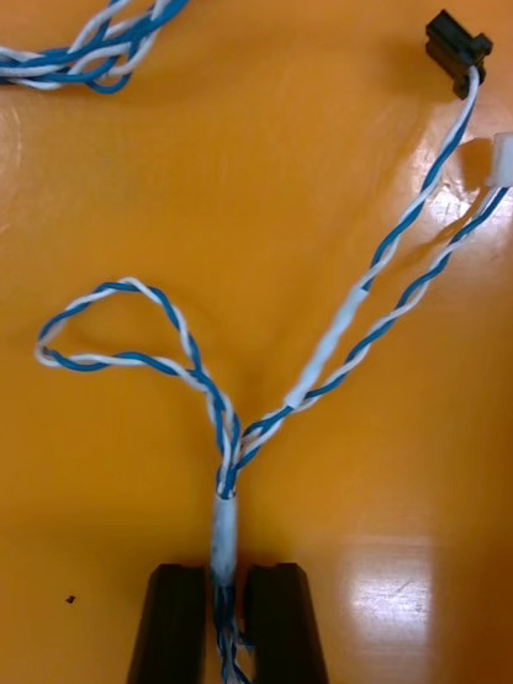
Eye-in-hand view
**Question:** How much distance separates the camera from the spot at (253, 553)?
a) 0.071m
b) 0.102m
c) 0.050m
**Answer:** b

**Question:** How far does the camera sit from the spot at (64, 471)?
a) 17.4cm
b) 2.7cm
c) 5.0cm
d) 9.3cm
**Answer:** d

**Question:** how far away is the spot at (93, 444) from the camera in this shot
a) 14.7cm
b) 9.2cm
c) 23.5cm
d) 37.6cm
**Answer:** b

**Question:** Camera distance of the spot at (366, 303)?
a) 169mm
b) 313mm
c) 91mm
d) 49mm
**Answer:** c

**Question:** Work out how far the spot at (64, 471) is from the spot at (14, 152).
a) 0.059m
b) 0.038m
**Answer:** a

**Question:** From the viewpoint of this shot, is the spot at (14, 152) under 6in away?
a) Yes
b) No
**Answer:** a

